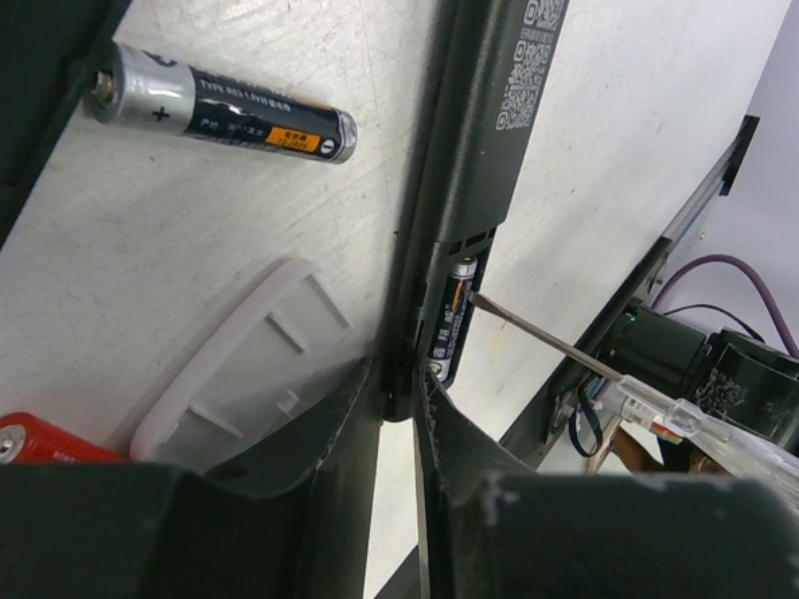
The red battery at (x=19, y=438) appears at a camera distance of 7.4 centimeters.
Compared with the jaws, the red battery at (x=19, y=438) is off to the left.
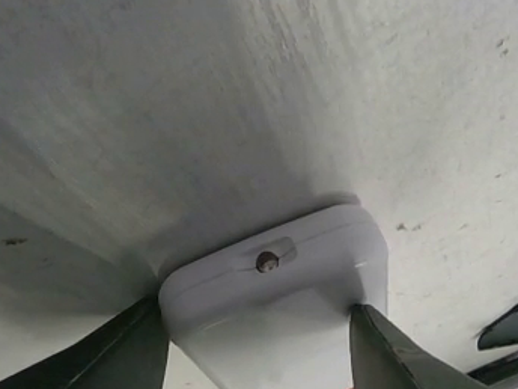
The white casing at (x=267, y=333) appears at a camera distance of 14.6 centimeters.
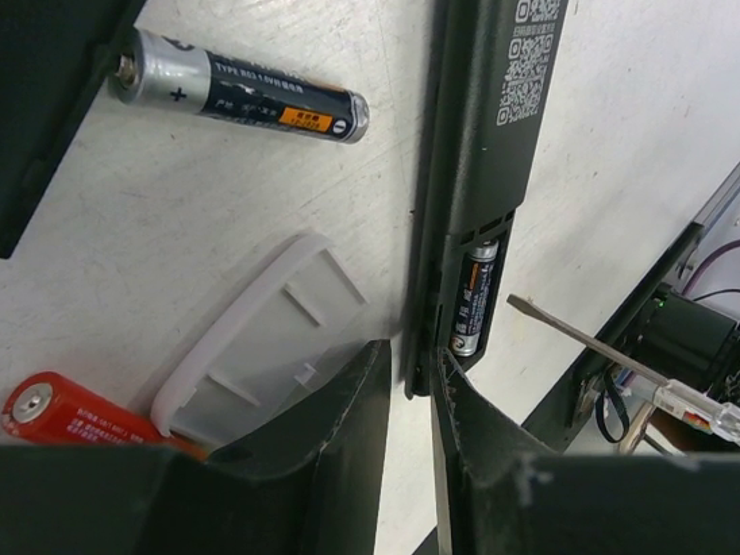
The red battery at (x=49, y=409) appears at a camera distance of 7.9 centimeters.
